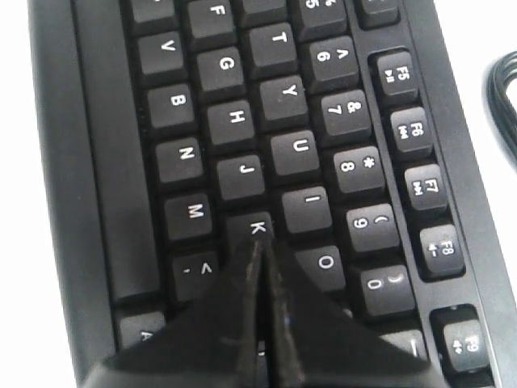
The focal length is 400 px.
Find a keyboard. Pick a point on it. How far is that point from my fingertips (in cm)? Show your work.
Where the fingertips would meet: pixel (263, 289), depth ≈ 12.0 cm
Keyboard: pixel (207, 125), depth ≈ 13.3 cm
Forward = object depth - fingertip depth = 13.3 - 12.0 = 1.3 cm
Right of the fingertips ≈ -1.9 cm
Down from the fingertips ≈ -5.1 cm
Distance = √(forward² + right² + down²) = √(1.3² + (-1.9)² + (-5.1)²) = 5.6 cm
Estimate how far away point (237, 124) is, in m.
0.13
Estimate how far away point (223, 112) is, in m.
0.13
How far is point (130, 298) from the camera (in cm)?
12.8
